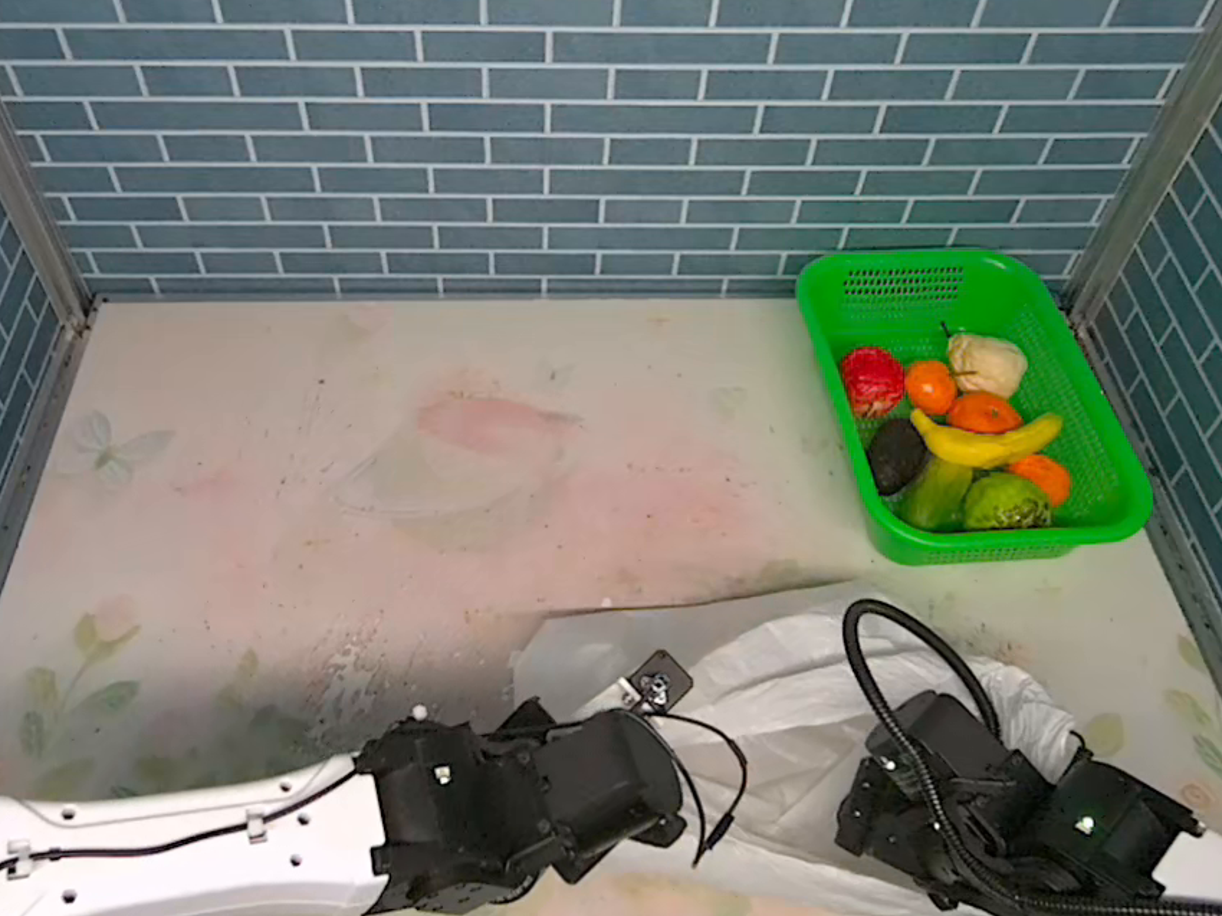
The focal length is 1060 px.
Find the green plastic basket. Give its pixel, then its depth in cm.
(972, 411), 107.3 cm
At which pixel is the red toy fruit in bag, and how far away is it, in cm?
(874, 378), 109.2 cm
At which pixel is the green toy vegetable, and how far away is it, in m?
(936, 498), 1.007 m
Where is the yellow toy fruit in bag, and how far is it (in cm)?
(949, 449), 101.5 cm
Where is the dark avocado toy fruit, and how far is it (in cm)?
(899, 449), 104.1 cm
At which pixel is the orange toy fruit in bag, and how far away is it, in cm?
(981, 410), 107.5 cm
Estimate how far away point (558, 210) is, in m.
1.184
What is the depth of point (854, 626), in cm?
68.6
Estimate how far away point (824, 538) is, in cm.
104.7
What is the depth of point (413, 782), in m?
0.521
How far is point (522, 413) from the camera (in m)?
1.137
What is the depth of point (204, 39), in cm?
102.1
